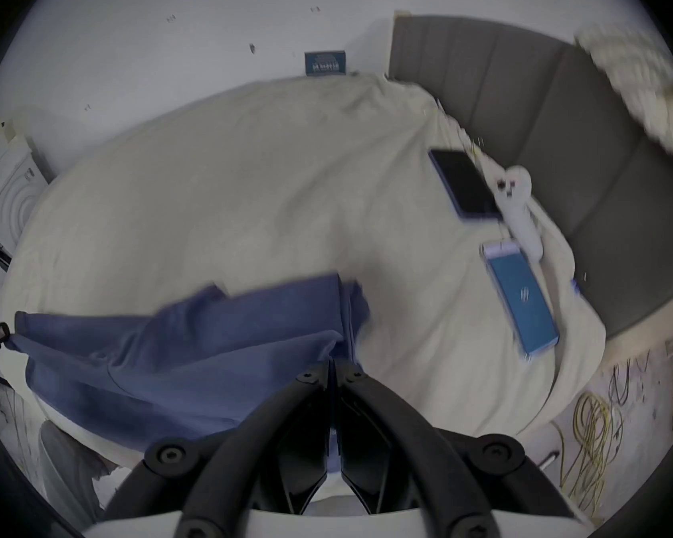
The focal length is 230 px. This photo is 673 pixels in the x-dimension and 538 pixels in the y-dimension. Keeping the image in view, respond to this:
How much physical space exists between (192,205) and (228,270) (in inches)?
5.98

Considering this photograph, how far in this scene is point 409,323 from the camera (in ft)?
0.683

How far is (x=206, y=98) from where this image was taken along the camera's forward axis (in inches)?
26.25

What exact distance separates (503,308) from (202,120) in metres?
0.811

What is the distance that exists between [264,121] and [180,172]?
0.723 feet

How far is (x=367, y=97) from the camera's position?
1.620ft

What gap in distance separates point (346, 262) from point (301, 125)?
0.342 metres

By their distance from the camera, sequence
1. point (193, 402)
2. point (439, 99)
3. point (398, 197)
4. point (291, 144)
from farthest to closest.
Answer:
1. point (439, 99)
2. point (291, 144)
3. point (398, 197)
4. point (193, 402)

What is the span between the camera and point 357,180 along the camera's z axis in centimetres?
30.6

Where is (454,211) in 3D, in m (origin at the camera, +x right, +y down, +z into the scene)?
(0.166, -0.079, 0.284)

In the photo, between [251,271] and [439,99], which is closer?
[251,271]

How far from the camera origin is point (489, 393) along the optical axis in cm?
16.6

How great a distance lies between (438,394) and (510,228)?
24.5 centimetres

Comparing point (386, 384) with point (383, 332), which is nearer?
point (386, 384)

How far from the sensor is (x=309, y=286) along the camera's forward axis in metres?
0.221

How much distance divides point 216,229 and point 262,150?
18.8 cm

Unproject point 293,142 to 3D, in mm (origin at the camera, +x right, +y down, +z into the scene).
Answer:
(-80, -232, 370)

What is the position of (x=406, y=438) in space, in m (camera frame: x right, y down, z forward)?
(0.019, 0.047, 0.050)

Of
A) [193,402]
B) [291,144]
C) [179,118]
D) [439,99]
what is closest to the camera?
[193,402]

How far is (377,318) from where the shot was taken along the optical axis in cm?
21.2

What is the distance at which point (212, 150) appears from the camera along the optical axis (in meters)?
0.378

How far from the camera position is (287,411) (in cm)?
6.5

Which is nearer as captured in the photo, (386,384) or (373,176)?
(386,384)
